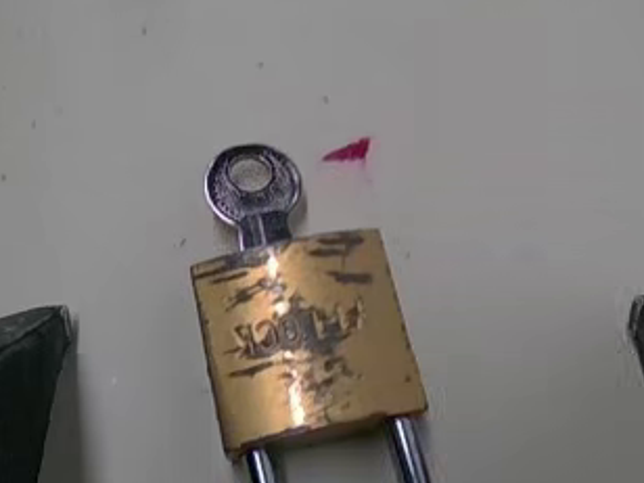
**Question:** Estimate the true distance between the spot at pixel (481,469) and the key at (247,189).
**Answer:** About 1.8 inches

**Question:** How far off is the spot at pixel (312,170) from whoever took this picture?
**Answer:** About 4.5 inches

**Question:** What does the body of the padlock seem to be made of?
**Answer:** It seems to be made of a brass-coloured metal.

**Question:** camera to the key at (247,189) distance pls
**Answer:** About 4.3 inches

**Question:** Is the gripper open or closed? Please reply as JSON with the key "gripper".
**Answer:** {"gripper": "open"}

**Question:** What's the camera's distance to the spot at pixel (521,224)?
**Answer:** About 4.4 inches

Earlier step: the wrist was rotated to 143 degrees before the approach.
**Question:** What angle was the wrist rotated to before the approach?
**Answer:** The wrist was rotated to 143 degrees.

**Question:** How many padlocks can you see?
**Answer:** There is one padlock.

